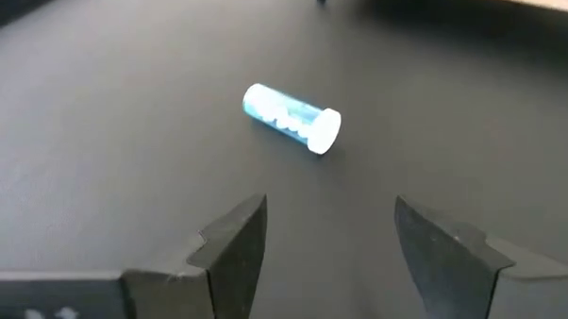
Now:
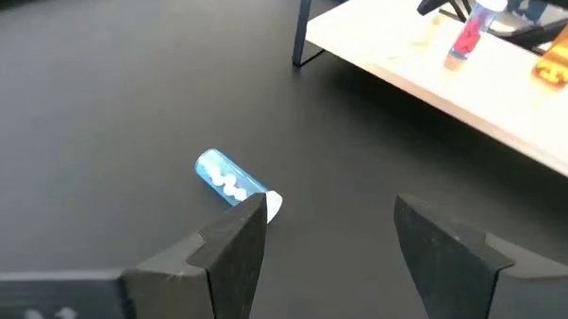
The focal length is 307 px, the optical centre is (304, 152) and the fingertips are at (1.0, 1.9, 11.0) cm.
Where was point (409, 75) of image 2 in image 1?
out of view
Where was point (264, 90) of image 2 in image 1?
[294, 27]
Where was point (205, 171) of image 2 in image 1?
[253, 110]
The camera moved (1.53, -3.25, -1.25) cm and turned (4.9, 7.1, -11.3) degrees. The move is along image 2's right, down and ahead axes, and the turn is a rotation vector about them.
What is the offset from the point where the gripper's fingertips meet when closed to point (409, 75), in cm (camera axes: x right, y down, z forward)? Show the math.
Match in image 1: out of view, so can't triangulate
Depth: about 28.7 cm
Right of the camera = (x - centre x) * depth / focal length = (409 - 304) * 28.7 / 307 = 9.8 cm
Down from the camera = (y - centre y) * depth / focal length = (75 - 152) * 28.7 / 307 = -7.2 cm
From the fingertips = (right, down, depth) - fingertips = (9.8, -7.2, 28.7) - (1.0, 1.9, 11.0) = (8.8, -9.1, 17.7) cm
Between the fingers? no
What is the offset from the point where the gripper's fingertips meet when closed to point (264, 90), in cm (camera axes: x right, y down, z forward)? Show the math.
Match in image 1: (294, 27)
Lens distortion: small
Corrected for the turn = (294, 27) rotated by (-4.9, -7.1, 11.3) degrees = (278, 53)
Disparity in y = 53 - 90 = -37 px
Pixels from centre = 53 - 152 = -99 px
Depth = (focal length * move down - pixels from centre * move ahead) / disparity = (307 * (-3.25) - (-99) * (-1.25)) / (-37) = (-997.75 - 123.75) / (-37) = -1121.5 / (-37) = 30.3 cm
Right of the camera = (x - centre x) * depth / focal length = (264 - 304) * 30.3 / 307 = -3.9 cm
Down from the camera = (y - centre y) * depth / focal length = (90 - 152) * 30.3 / 307 = -6.1 cm
From the fingertips = (right, down, depth) - fingertips = (-3.9, -6.1, 30.3) - (1.0, 1.9, 11.0) = (-4.9, -8.0, 19.3) cm
Between the fingers? no
